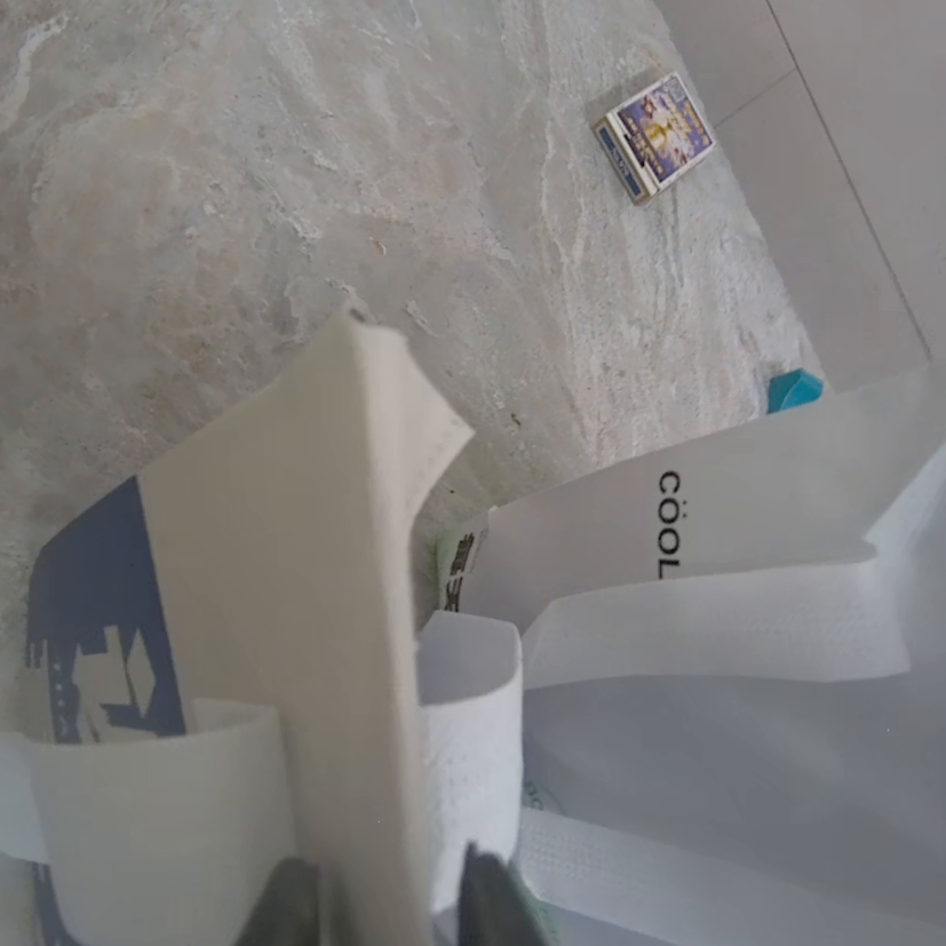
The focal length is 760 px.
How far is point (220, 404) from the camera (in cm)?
35.2
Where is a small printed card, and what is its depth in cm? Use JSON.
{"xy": [656, 137], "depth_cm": 52.9}
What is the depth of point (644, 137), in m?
0.523
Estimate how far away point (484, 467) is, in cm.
41.5
